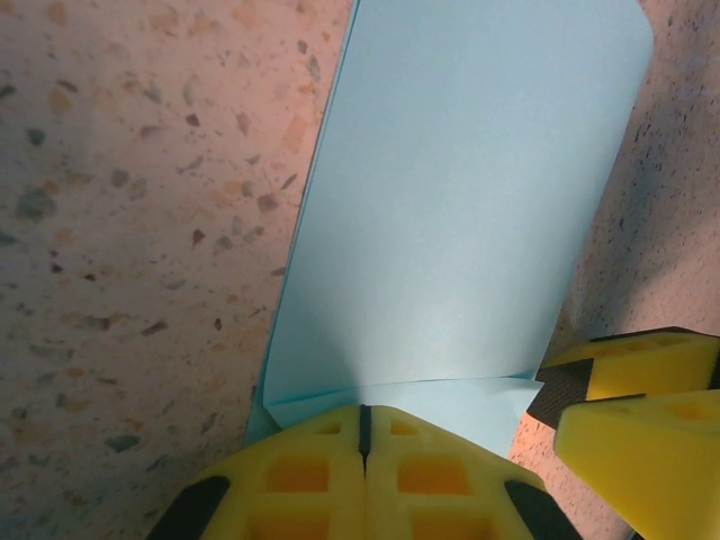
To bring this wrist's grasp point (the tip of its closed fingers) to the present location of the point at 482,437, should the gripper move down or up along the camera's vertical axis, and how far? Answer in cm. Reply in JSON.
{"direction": "down", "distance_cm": 1.9}

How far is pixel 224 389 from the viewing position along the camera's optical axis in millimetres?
71

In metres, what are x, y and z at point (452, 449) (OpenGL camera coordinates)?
(0.015, -0.029, -0.071)

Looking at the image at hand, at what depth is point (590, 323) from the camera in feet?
0.566

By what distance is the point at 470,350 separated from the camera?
0.388 ft

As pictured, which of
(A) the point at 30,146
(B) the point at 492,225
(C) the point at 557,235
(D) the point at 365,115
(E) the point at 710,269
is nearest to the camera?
(A) the point at 30,146

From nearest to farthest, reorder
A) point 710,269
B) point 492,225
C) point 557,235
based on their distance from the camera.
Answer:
point 492,225, point 557,235, point 710,269

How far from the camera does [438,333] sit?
0.106 m

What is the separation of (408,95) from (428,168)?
0.59 inches

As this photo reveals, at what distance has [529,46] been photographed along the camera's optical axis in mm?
99

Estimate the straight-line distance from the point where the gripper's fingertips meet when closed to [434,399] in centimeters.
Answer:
2.7

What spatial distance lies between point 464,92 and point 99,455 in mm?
90

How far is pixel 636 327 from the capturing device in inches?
8.51

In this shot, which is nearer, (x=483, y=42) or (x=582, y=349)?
(x=483, y=42)

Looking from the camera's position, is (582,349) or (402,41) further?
(582,349)

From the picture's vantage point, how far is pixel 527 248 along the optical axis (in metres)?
0.123

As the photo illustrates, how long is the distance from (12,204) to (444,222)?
0.246 feet

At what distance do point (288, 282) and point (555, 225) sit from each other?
9.1cm

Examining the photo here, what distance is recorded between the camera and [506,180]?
108 millimetres

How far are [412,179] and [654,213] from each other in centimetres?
15.4

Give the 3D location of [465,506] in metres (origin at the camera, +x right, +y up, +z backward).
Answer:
(0.014, -0.031, -0.057)

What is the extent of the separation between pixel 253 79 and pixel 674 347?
0.505 feet

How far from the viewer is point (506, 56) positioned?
0.095 metres

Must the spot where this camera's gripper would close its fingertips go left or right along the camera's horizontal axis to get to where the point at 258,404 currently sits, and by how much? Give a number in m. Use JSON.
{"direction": "left", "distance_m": 0.019}

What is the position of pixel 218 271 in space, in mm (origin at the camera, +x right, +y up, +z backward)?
(-21, 0, -65)

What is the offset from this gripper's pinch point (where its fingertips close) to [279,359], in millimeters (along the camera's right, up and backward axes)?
(-15, 18, 16)
